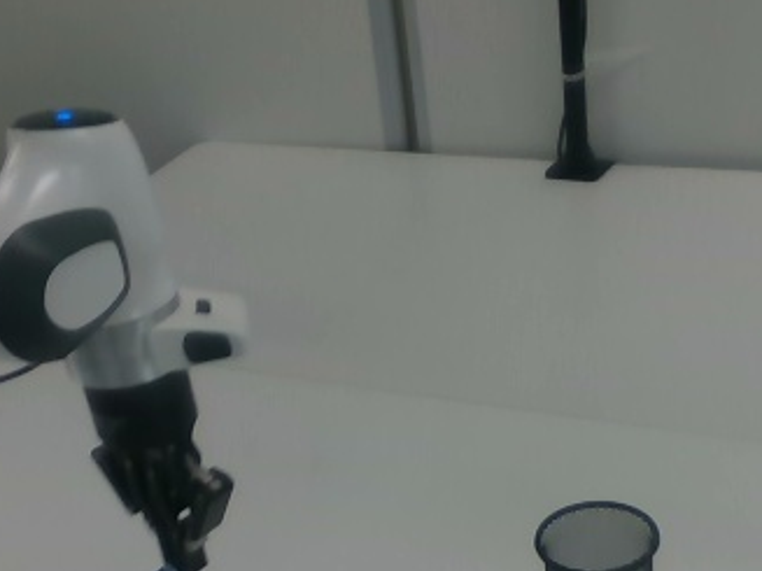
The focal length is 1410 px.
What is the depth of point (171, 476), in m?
1.02
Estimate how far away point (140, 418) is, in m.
0.98
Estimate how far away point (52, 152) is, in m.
0.87
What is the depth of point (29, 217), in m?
0.84
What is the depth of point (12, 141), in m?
0.88
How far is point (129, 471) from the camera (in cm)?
103.7
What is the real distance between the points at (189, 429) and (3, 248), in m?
0.22
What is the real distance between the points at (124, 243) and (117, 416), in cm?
13.0
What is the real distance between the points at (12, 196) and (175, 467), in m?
0.24
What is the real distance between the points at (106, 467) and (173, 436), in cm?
10.2
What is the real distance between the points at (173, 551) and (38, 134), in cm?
34.9
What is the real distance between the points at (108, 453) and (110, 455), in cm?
0.2
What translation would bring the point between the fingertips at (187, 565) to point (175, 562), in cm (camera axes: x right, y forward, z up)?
-0.9, 0.1, 0.2
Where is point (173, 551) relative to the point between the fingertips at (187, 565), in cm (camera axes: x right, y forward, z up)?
-1.0, -0.4, 1.1
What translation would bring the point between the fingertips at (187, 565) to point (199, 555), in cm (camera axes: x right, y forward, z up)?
1.2, -2.4, 0.9
